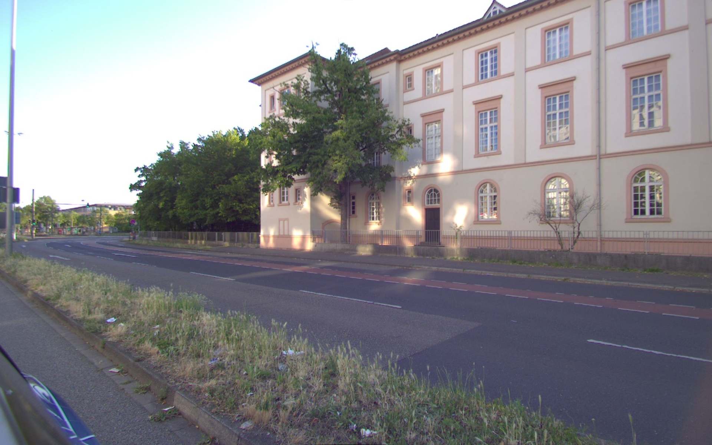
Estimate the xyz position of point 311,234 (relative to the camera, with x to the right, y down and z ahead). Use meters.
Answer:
(-2.64, 0.89, 24.79)

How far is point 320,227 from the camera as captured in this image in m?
25.4

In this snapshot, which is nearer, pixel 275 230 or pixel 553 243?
pixel 553 243

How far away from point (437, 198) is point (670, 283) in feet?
44.8

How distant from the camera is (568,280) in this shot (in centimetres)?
1165

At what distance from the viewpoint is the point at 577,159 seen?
58.5 feet

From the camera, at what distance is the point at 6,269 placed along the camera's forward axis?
12035mm

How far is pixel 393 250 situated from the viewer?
2003 cm

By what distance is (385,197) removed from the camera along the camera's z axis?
2516 cm

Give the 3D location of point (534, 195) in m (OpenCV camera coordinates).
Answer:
(9.50, -1.32, 19.14)

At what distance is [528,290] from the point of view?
9.47 m

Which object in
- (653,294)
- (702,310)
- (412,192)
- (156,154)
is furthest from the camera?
(156,154)

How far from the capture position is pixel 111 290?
24.4 feet

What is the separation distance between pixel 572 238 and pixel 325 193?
14991mm

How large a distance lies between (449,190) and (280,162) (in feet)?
34.7

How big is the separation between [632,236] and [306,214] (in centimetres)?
1770

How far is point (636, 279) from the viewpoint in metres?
11.2

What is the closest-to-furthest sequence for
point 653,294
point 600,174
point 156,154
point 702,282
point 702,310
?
point 702,310 → point 653,294 → point 702,282 → point 600,174 → point 156,154

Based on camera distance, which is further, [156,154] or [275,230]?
[156,154]

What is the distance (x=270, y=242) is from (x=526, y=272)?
62.1ft

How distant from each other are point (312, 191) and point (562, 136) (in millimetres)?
14810

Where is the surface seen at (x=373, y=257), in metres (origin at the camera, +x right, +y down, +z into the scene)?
(1.24, 1.89, 19.80)

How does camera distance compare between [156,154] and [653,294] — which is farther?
[156,154]
